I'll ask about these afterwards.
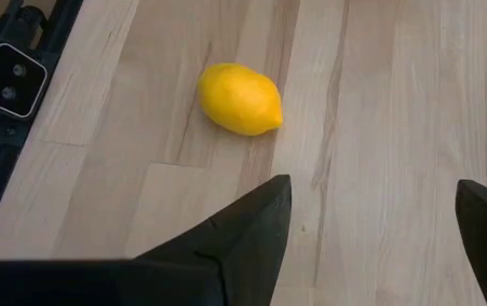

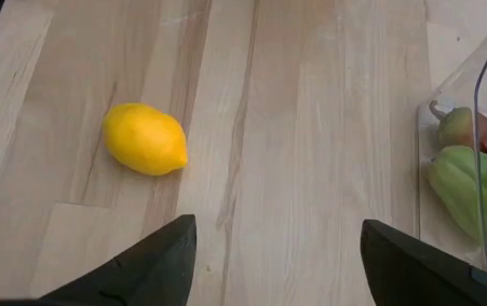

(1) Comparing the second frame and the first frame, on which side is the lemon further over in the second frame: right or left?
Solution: Left
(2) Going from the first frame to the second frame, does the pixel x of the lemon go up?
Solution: No
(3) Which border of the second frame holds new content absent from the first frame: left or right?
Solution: Right
